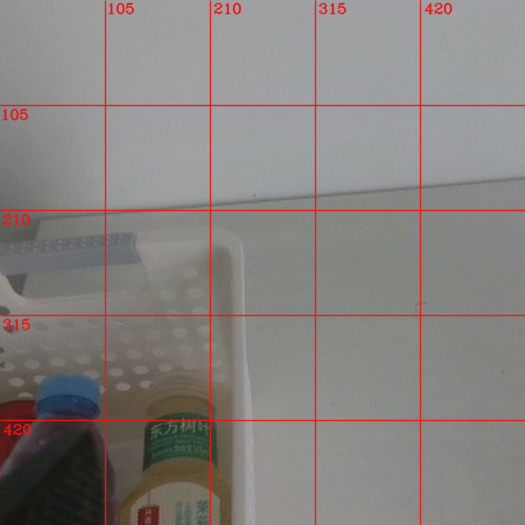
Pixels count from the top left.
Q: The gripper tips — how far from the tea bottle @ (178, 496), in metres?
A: 0.263 m.
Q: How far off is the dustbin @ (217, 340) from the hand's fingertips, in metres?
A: 0.306 m.
